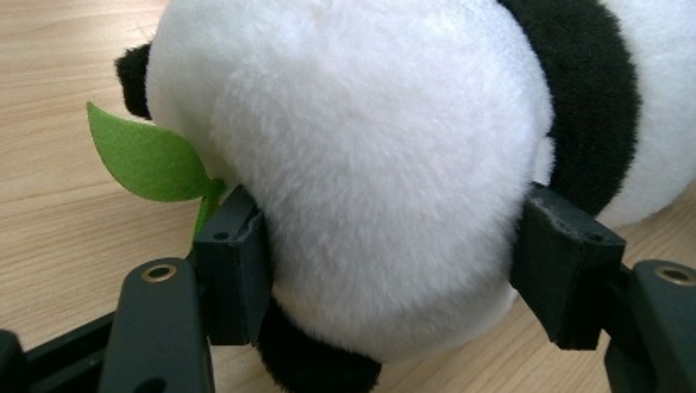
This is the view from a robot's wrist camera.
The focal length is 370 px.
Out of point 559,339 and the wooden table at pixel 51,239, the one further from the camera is the wooden table at pixel 51,239.
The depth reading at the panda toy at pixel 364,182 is eight centimetres.
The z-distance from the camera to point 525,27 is eleven centimetres.
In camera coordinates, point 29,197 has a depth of fifteen centimetres.
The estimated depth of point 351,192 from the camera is eight centimetres.
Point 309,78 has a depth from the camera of eight centimetres.
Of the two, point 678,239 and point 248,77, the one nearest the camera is point 248,77.
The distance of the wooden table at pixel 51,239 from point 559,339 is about seventeen centimetres.
